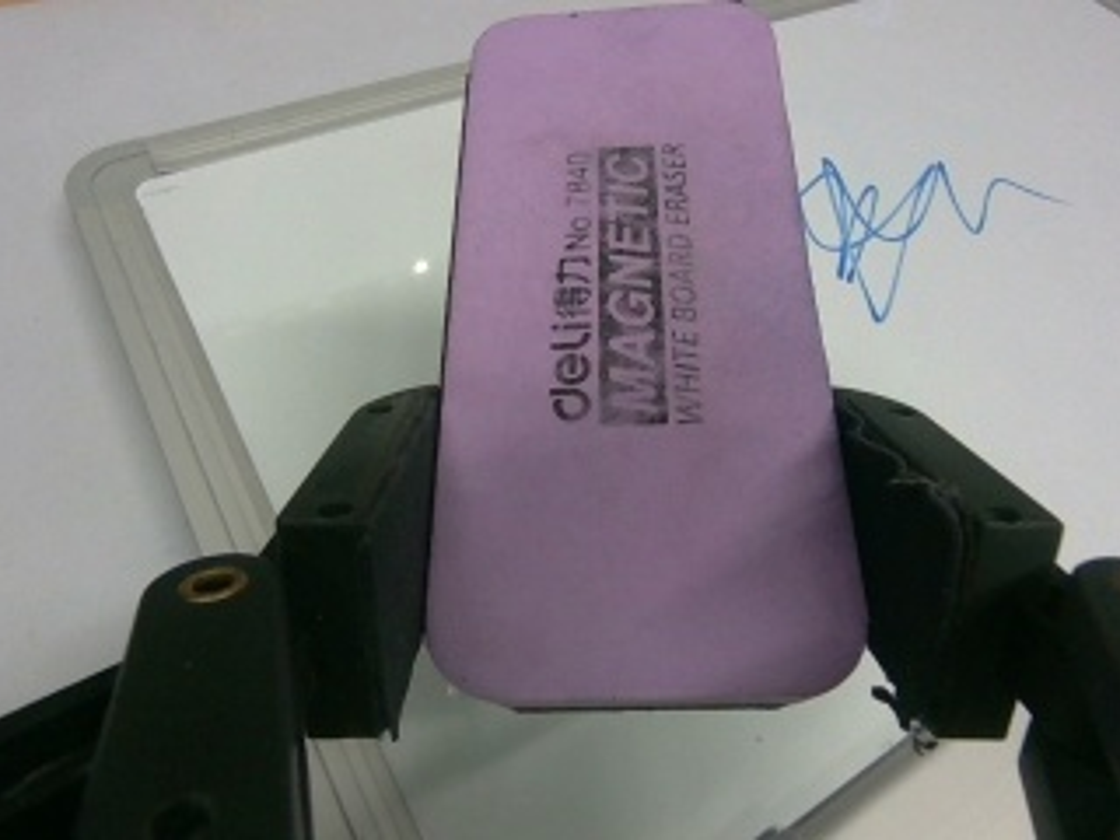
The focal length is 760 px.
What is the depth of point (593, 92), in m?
0.128
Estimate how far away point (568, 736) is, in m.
0.153
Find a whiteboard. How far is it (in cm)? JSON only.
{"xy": [1072, 313], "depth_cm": 23.8}
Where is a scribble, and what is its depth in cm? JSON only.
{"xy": [876, 229], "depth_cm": 25.0}
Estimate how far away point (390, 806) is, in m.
0.140
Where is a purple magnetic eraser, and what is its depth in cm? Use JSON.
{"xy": [645, 565], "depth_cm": 9.0}
